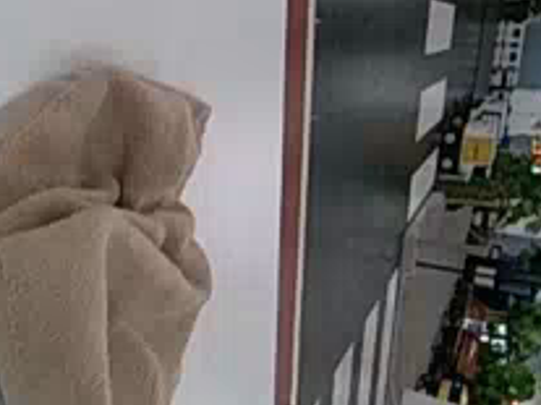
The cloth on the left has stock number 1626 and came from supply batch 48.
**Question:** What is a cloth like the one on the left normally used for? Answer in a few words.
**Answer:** Wiping or drying things

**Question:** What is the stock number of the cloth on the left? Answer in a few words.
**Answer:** 1626

**Question:** Would the spot at x=181, y=275 be more than 0.16 metres from the camera in this shot? Write 1 for yes and 0 for no.
**Answer:** 1

**Question:** What depth does the camera see the spot at x=382, y=37 at, in meters? Roughly is fine.
**Answer:** About 4.6 metres.

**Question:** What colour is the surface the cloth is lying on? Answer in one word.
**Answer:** White

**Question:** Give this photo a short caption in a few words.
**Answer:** Bunched-up tan cloth beside a sideways street scene

**Question:** Say whether the crumpled towel near x=95, y=293 is located less than 0.2 metres from the camera that shot this. Write 1 for yes and 0 for no.
**Answer:** 0

